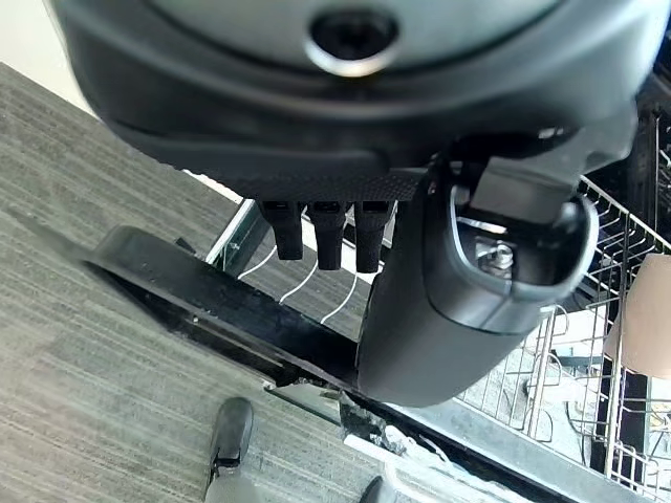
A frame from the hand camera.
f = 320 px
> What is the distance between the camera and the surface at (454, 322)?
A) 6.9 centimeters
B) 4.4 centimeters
A)
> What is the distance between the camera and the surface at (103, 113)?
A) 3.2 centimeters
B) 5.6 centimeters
B)
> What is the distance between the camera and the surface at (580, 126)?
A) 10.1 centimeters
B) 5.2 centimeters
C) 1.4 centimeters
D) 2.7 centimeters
B)
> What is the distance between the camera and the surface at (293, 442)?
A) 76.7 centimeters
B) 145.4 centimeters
A)
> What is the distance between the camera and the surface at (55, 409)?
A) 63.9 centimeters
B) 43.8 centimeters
A)
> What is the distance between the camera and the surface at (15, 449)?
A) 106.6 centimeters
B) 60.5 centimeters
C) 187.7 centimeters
B)
